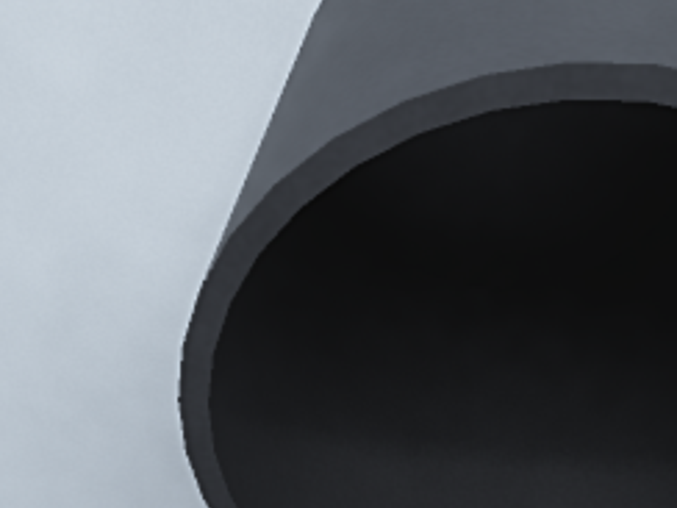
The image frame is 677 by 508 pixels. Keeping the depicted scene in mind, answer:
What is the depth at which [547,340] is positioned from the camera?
168mm

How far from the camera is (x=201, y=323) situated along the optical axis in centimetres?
8.9

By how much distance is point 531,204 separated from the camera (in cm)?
17.6

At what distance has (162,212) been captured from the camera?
0.621ft

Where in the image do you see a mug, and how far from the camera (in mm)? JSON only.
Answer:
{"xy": [611, 276], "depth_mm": 175}

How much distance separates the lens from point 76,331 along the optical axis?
0.674ft

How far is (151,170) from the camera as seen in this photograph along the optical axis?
0.18m

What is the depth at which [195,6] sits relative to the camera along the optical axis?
169 mm
